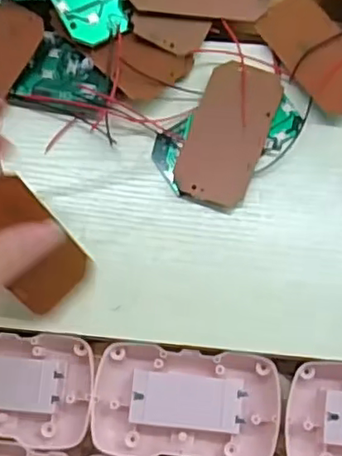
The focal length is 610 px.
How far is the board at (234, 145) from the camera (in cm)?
30.7
